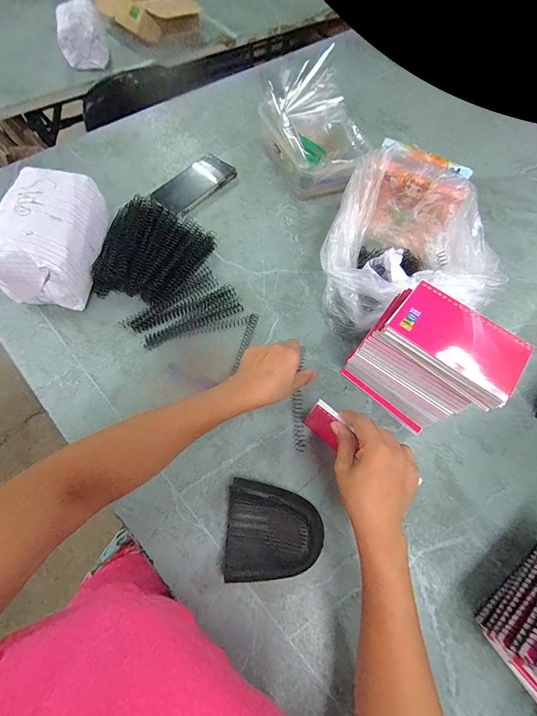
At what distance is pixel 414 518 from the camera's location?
375mm

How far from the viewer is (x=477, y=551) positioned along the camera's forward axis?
35.9cm

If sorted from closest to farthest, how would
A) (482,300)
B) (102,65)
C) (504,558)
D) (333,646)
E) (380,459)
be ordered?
(380,459)
(333,646)
(504,558)
(482,300)
(102,65)

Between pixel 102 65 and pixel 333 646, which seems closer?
pixel 333 646

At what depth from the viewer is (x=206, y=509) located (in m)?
0.37

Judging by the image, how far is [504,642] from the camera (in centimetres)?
29.6

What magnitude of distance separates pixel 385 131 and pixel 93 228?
0.68 m

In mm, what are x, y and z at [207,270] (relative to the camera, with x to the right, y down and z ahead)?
(-99, -142, 504)

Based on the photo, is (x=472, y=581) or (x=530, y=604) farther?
(x=472, y=581)

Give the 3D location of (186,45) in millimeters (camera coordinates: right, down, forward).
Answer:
(-302, -1150, 1138)

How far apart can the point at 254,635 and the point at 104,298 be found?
47.2 cm

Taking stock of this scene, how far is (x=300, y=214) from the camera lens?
0.59 m

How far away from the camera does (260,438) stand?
40.5 centimetres

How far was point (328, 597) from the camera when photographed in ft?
1.10

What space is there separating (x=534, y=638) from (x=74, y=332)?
625 mm

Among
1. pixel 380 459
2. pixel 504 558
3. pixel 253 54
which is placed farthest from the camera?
pixel 253 54

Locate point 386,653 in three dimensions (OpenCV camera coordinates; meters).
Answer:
(0.095, 0.237, 0.248)

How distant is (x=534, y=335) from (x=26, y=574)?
69.7 cm

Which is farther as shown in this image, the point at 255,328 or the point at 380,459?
the point at 255,328

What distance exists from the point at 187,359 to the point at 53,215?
0.26 meters

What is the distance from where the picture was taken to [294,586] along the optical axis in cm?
34.0

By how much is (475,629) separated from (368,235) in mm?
546

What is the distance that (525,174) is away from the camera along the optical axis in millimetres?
693
